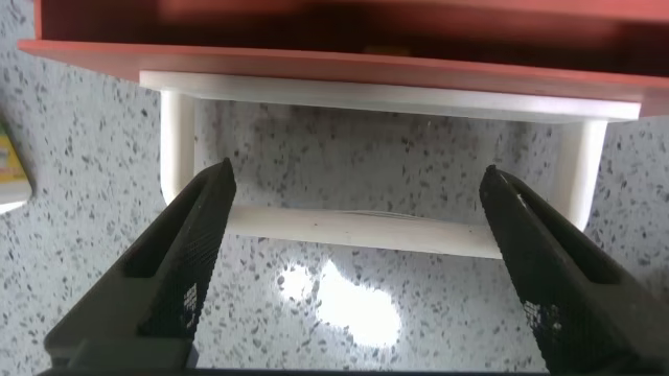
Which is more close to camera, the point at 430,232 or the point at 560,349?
the point at 560,349
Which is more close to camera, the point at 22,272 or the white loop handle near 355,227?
the white loop handle near 355,227
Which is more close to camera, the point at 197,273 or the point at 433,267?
the point at 197,273
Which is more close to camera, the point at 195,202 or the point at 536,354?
the point at 195,202
